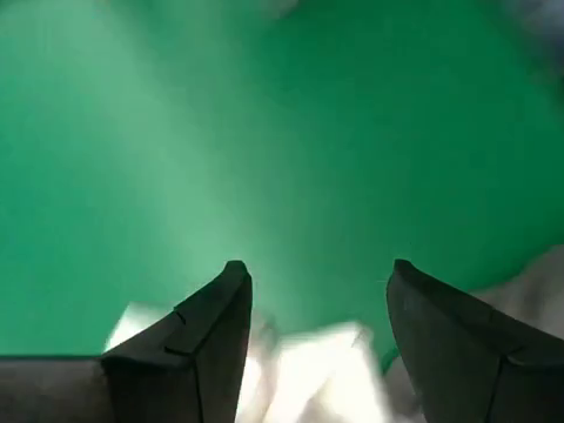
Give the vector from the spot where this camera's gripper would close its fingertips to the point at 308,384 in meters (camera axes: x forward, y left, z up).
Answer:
(0.236, -0.014, -0.138)

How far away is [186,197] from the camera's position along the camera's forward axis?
0.397 m

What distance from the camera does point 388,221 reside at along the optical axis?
383 mm

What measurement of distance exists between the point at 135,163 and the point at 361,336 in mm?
292

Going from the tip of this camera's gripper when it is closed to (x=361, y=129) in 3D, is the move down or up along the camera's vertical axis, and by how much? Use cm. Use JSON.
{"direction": "up", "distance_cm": 10.6}

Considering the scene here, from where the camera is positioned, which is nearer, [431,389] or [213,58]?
[431,389]

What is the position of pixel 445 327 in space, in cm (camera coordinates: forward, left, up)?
(7.3, -3.2, -2.2)

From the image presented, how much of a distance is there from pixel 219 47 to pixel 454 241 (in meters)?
0.326

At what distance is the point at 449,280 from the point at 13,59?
0.536 m

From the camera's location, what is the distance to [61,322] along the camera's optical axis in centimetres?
38.0

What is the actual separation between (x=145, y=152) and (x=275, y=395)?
0.279 meters

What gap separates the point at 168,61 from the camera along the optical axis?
0.426m

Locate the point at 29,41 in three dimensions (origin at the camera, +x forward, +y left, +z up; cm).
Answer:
(43.9, 29.2, 19.7)

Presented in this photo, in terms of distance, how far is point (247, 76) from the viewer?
418mm

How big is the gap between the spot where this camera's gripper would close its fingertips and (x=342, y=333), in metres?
0.276

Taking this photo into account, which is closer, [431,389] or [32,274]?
[431,389]

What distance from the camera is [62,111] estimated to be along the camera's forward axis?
42.1cm

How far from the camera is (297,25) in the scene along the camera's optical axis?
0.426m

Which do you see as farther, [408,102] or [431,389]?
[408,102]

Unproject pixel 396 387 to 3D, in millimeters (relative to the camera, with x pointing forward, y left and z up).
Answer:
(339, -103, -158)

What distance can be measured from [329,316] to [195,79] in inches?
11.42

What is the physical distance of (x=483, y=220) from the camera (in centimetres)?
37.8

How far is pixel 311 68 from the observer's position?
41.6 centimetres

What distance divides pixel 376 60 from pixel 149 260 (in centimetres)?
32.1

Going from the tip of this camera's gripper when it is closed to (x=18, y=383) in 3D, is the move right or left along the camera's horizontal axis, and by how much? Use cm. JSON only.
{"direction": "left", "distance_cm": 3.5}
